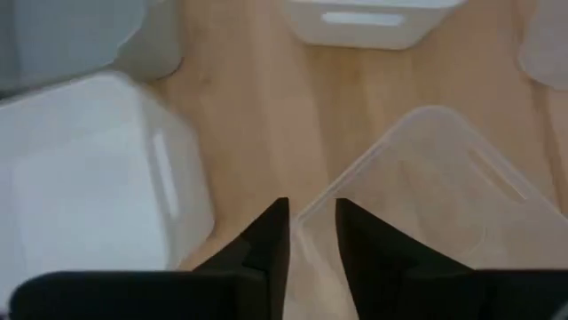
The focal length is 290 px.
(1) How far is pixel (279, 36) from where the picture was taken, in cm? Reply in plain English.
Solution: 27.5 cm from the camera.
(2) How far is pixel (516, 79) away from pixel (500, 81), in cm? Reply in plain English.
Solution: Approximately 1.3 cm.
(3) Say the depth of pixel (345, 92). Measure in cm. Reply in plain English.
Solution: 26.5 cm, roughly.
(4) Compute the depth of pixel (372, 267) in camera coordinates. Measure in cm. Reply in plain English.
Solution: About 7.1 cm.
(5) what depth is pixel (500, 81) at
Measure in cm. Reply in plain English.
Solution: I'd say 25.1 cm.
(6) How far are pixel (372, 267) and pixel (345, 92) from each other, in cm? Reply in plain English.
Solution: It comes to 21.7 cm.
